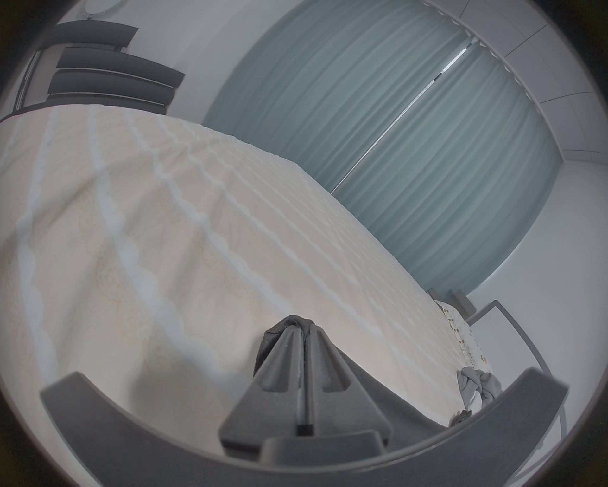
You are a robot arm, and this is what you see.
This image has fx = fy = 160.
| pixel <301, 116> distance to camera | 119.6 cm |
| pixel <384, 294> camera depth | 35.9 cm |
| distance from pixel <288, 223> to pixel <179, 216> | 17.5 cm |
| lens-to-pixel <179, 216> distance | 13.1 cm |
| range pixel <384, 294> to pixel <356, 353> | 24.4 cm |
| further back: pixel <402, 318> or pixel <356, 353> | Pixel <402, 318> |
| pixel <297, 137> depth from viewpoint | 126.5 cm |
